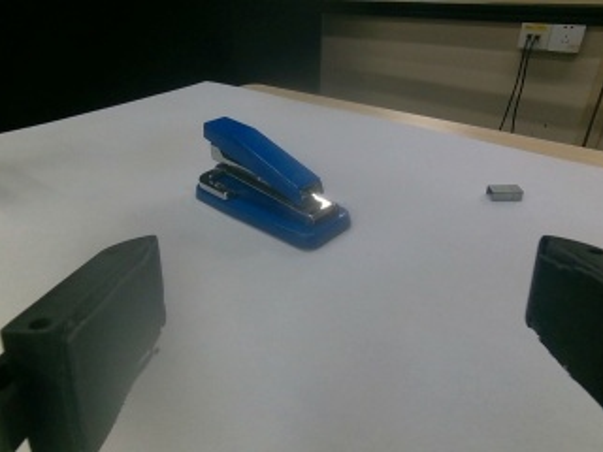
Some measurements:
How far back from the lens is the point at <462, 93>?
about 1407 mm
How far back from the lens is the point at <53, 80>?
about 782 mm
How far back from the lens is the point at <517, 341>?
about 200 mm
